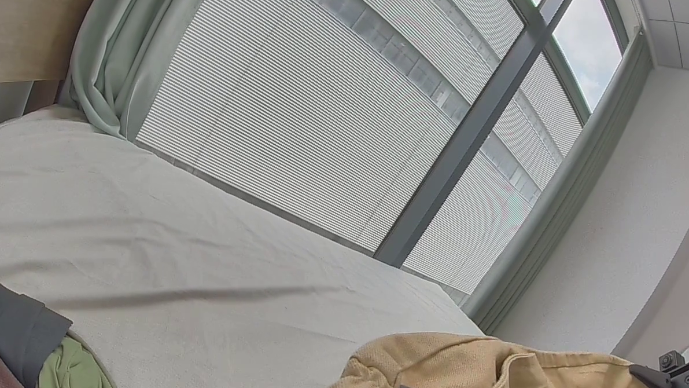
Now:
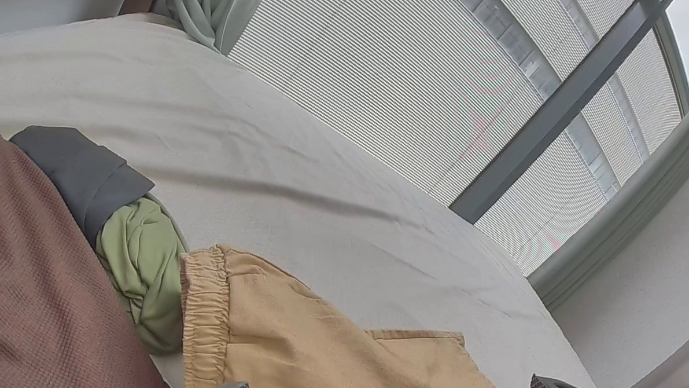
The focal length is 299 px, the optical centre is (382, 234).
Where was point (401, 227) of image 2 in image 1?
[323, 290]
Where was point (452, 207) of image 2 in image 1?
[381, 246]
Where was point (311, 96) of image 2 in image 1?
[225, 164]
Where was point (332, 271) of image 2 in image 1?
[251, 361]
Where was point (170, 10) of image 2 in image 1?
[74, 101]
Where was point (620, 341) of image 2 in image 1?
[573, 335]
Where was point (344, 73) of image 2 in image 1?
[254, 138]
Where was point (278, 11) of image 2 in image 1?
[181, 85]
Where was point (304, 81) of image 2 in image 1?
[215, 151]
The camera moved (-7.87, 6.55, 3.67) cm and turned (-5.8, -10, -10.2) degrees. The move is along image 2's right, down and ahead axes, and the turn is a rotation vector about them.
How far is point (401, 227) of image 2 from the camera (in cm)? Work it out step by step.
Match in image 1: (323, 290)
Lens distortion: small
Corrected for the turn = (323, 290) rotated by (5.8, 10, 10.2) degrees = (370, 252)
Disparity in x = 370 - 401 = -31 px
Pixels from centre = 370 - 382 = -12 px
Depth = (focal length * move right - pixels from centre * move ahead) / disparity = (299 * (-7.87) - (-12) * 3.67) / (-31) = (-2353.13 - (-44.04)) / (-31) = -2309.09 / (-31) = 74.5 cm
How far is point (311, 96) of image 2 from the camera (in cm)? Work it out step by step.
Match in image 1: (225, 164)
Lens distortion: too large to triangulate
Estimated depth ≈ 109.0 cm
